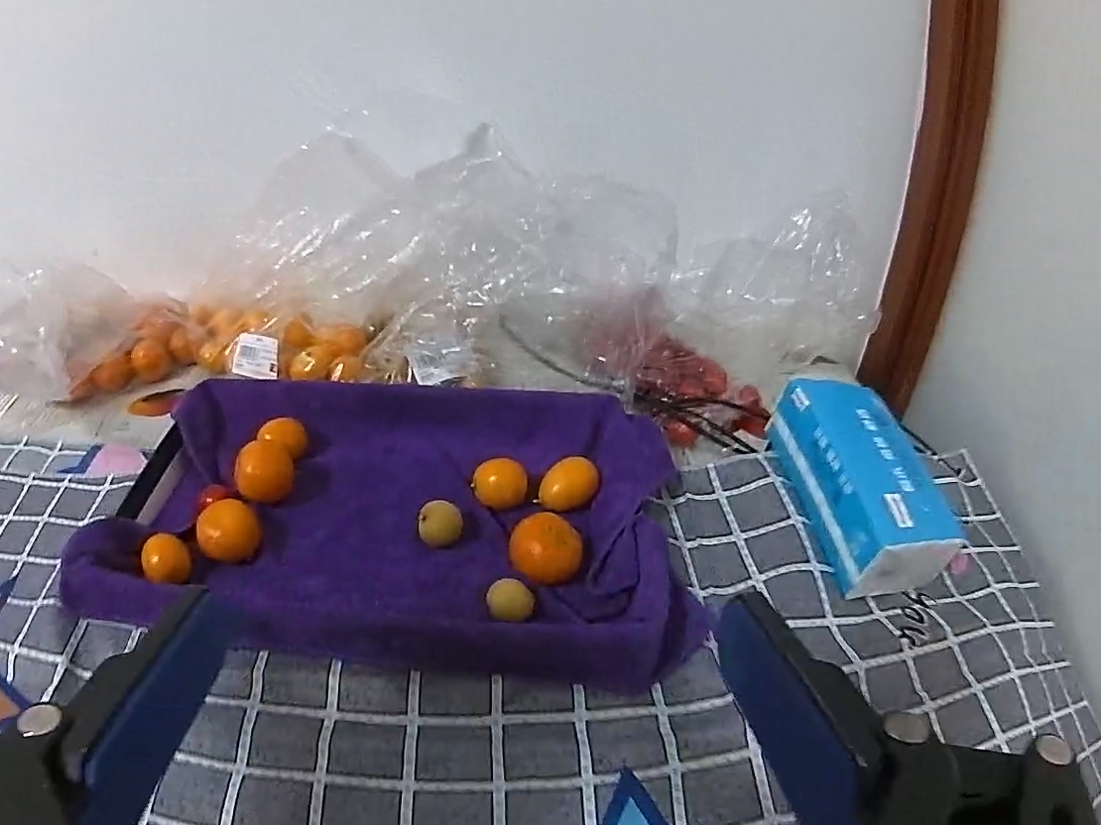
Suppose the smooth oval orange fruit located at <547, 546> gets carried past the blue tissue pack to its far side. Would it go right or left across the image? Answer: Right.
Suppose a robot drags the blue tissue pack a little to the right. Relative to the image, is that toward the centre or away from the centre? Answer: Away from the centre.
